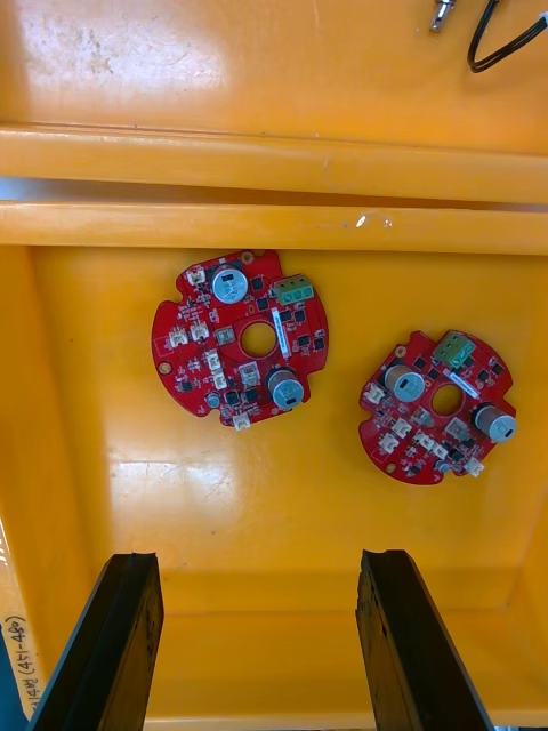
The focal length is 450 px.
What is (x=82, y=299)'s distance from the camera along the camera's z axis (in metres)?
0.228

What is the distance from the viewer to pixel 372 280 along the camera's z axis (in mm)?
230

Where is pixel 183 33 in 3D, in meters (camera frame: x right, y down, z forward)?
(-0.034, -0.135, 0.186)

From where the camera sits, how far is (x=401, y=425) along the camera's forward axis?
0.803ft

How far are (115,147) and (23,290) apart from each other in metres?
0.102

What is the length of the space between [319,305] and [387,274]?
38 mm

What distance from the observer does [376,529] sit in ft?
0.964

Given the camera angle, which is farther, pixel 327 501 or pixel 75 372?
pixel 327 501

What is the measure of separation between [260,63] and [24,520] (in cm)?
23.8

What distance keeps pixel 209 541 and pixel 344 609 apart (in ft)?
0.378

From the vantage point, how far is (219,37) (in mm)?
187

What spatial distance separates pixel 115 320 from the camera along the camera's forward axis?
23.3 cm

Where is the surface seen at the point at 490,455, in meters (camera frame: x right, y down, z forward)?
(0.140, 0.062, 0.274)

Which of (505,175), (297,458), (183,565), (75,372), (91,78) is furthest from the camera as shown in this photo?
(183,565)

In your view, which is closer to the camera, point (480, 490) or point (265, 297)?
point (265, 297)

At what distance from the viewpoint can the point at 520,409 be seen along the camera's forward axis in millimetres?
263

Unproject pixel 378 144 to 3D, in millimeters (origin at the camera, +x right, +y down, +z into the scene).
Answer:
(53, -97, 205)

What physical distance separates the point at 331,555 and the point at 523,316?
19.2 cm

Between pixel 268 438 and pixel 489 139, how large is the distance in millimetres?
189

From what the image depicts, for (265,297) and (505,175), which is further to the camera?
(265,297)

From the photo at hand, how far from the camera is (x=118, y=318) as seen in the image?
0.233 metres

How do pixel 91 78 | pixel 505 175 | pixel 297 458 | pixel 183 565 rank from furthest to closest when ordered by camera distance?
1. pixel 183 565
2. pixel 297 458
3. pixel 91 78
4. pixel 505 175

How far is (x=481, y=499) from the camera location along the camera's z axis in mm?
288
